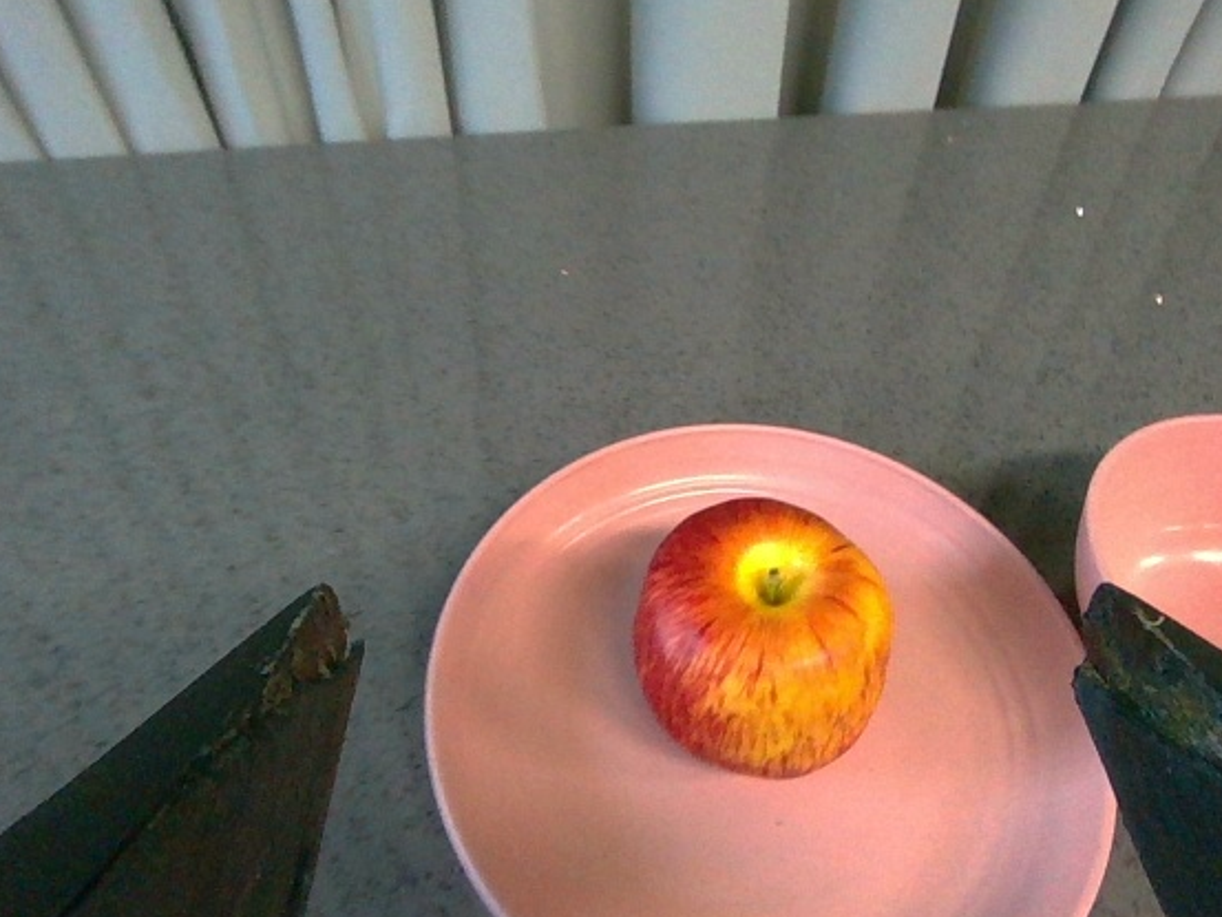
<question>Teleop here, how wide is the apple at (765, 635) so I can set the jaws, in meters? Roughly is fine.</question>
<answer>Around 0.07 m</answer>
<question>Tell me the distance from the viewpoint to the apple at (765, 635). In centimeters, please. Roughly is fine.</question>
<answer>Around 22 cm</answer>
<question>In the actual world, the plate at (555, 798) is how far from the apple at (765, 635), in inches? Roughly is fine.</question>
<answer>Around 3 in</answer>
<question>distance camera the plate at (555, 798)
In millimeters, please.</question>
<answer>Around 249 mm</answer>
